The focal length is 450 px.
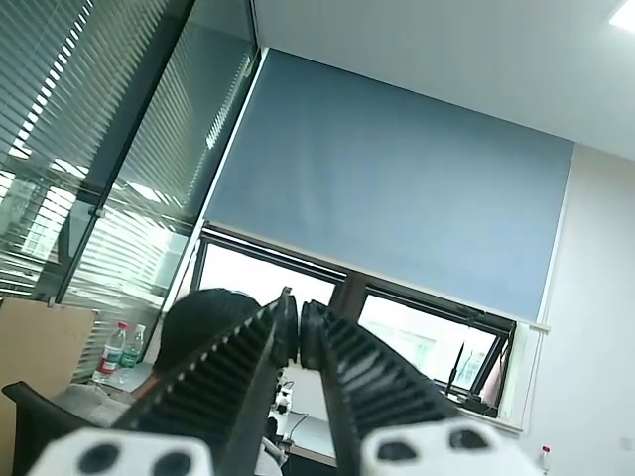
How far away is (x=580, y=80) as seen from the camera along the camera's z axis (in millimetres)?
1711

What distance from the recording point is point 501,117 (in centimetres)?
205.5

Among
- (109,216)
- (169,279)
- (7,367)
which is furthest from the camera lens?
(169,279)

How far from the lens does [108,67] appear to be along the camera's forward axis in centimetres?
125.6

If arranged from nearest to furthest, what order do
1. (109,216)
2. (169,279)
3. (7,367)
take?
(7,367) → (109,216) → (169,279)

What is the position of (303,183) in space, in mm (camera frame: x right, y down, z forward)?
(-113, -257, 2104)

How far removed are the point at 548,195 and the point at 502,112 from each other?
1.480 ft

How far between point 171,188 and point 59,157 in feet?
2.024

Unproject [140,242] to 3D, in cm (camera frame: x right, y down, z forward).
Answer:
(-69.6, 1.5, 167.3)

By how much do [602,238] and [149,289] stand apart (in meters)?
2.135

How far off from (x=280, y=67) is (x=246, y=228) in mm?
793

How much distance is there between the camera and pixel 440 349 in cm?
225.0

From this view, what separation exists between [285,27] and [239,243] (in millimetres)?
1012

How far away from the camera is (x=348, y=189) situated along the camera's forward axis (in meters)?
2.090

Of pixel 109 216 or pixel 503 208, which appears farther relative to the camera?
pixel 503 208

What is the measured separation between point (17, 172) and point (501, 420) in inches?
84.50

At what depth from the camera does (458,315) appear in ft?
7.239

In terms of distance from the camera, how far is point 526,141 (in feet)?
6.962

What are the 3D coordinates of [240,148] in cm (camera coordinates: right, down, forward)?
(-41.1, -43.0, 213.1)

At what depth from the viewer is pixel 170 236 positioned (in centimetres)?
188.3

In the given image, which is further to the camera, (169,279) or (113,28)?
(169,279)

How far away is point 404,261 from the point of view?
6.739 feet
